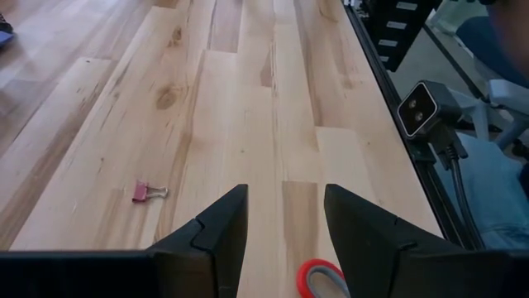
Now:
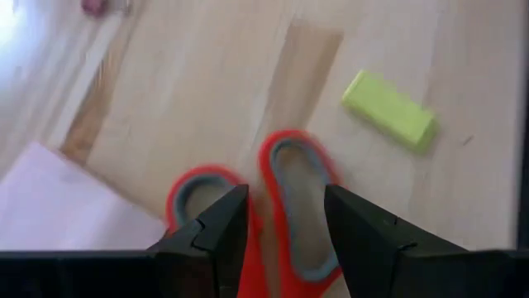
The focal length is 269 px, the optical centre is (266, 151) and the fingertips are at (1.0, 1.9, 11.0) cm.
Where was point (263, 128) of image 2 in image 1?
[289, 265]
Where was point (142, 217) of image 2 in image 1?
out of view
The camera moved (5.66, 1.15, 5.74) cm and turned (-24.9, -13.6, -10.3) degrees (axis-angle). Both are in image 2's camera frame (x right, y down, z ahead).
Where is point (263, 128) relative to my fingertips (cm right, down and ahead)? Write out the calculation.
Match in image 1: (289, 265)
Lens distortion: small
Corrected for the turn = (289, 265) rotated by (24.9, 13.6, 10.3) degrees = (342, 152)
Disparity in x = 342 − 263 = 79 px
Pixels from centre = 342 − 266 = 76 px
Depth = (focal length × move right − pixels from centre × move ahead) / disparity = (269 × 5.66 − 76 × 5.74) / 79 = (1522.54 − 436.24) / 79 = 1086.3 / 79 = 13.8 cm
Right of the camera = (x − centre x) × depth / focal length = (263 − 266) × 13.8 / 269 = -0.2 cm
Down from the camera = (y − centre y) × depth / focal length = (128 − 151) × 13.8 / 269 = -1.2 cm
Offset = (right, down, depth) − fingertips = (-0.2, -1.2, 13.8) − (1.0, 1.9, 11.0) = (-1.2, -3.1, 2.8) cm
If I closed now, would that point be between the fingertips? no
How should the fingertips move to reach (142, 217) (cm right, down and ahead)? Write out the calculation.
Match in image 1: out of view, so can't triangulate
Estimated depth ≈ 12.2 cm
Right of the camera = (x − centre x) × depth / focal length = (142 − 266) × 12.2 / 269 = -5.6 cm
Down from the camera = (y − centre y) × depth / focal length = (217 − 151) × 12.2 / 269 = 3.0 cm
Offset = (right, down, depth) − fingertips = (-5.6, 3.0, 12.2) − (1.0, 1.9, 11.0) = (-6.6, 1.1, 1.2) cm
If I closed now, would that point be between the fingertips? no
